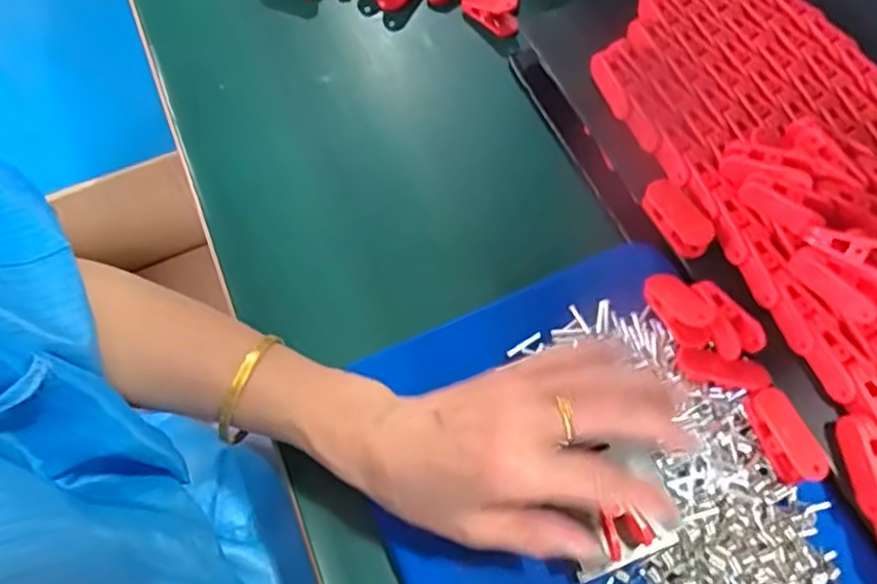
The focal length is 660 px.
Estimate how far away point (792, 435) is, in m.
0.336
